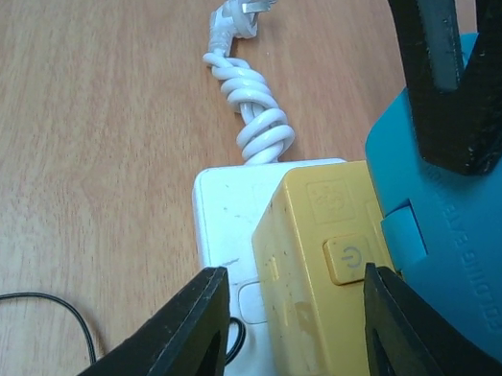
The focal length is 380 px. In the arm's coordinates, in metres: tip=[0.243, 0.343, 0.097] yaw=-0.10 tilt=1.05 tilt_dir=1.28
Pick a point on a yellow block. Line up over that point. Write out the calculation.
Yellow block: at (318, 234)
Where the gripper would land: (290, 292)
Offset right in the picture: about 0.006 m
Offset up in the picture: about 0.014 m
Picture right, in the arm's axes = (cos(yaw), sin(yaw)) = (cos(-0.10), sin(-0.10)) = (0.995, -0.100)
Picture up, in the arm's axes = (-sin(yaw), cos(yaw)) = (0.100, 0.995)
Move = offset right * picture right + offset up * picture up = 0.006 * (0.995, -0.100) + 0.014 * (0.100, 0.995) = (0.007, 0.013) m
Target = tip + move = (0.243, 0.343) + (0.007, 0.013) = (0.250, 0.356) m
Distance to move = sqrt(0.007^2 + 0.013^2) = 0.015 m
Lined up before moving (within 0.02 m)? 0.015 < 0.02, so yes
